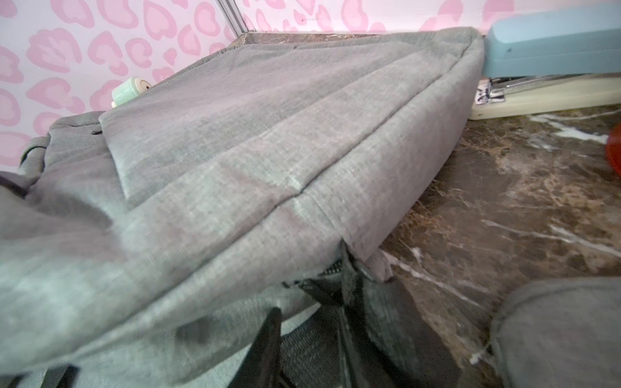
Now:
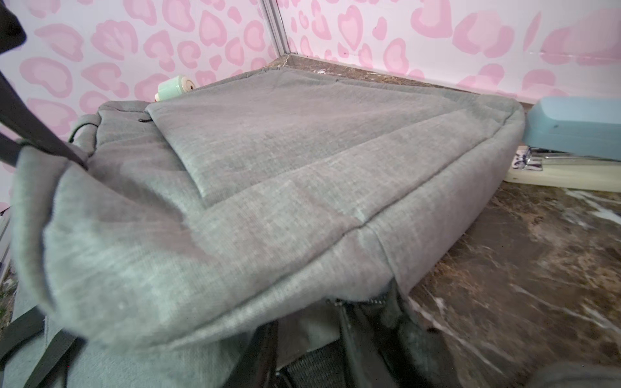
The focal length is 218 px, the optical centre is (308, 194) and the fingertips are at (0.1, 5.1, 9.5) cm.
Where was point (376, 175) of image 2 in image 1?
[313, 138]
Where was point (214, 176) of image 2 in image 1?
[139, 176]
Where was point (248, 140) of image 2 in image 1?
[182, 130]
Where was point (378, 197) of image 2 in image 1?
[313, 160]
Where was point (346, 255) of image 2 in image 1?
[279, 226]
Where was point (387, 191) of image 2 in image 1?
[325, 152]
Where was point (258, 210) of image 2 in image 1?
[181, 201]
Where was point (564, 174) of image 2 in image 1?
[527, 100]
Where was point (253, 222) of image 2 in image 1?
[174, 213]
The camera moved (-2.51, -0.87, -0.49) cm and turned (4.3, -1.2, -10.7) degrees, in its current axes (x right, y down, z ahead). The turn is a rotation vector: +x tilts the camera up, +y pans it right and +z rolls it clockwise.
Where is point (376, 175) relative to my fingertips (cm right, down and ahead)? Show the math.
In image 1: (313, 138)
Lens distortion: small
With the camera's turn undone = (313, 138) rotated by (-4.3, 1.2, 10.7) degrees = (326, 157)
Parallax in x = 326 - 376 = -50 px
Pixels from centre = 326 - 308 = 18 px
Depth = (focal length * move right - pixels from centre * move ahead) / parallax = (218 * (-2.51) - 18 * (-0.49)) / (-50) = (-547.18 - (-8.82)) / (-50) = -538.36 / (-50) = 10.8 cm
Right of the camera = (x - centre x) * depth / focal length = (376 - 308) * 10.8 / 218 = 3.4 cm
Down from the camera = (y - centre y) * depth / focal length = (175 - 194) * 10.8 / 218 = -0.9 cm
Offset = (right, down, depth) - fingertips = (3.4, -0.9, 10.8) - (0.1, 5.1, 9.5) = (3.3, -6.0, 1.3) cm
Between the fingers? no
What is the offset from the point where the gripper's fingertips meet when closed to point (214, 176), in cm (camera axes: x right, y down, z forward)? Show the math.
In image 1: (139, 176)
Lens distortion: small
With the camera's turn undone = (139, 176) rotated by (-4.3, 1.2, 10.7) degrees = (152, 163)
Parallax in x = 152 - 214 = -62 px
Pixels from centre = 152 - 308 = -156 px
Depth = (focal length * move right - pixels from centre * move ahead) / parallax = (218 * (-2.51) - (-156) * (-0.49)) / (-62) = (-547.18 - 76.44) / (-62) = -623.62 / (-62) = 10.1 cm
Right of the camera = (x - centre x) * depth / focal length = (214 - 308) * 10.1 / 218 = -4.4 cm
Down from the camera = (y - centre y) * depth / focal length = (176 - 194) * 10.1 / 218 = -0.8 cm
Offset = (right, down, depth) - fingertips = (-4.4, -0.8, 10.1) - (0.1, 5.1, 9.5) = (-4.5, -5.9, 0.6) cm
Between the fingers? no
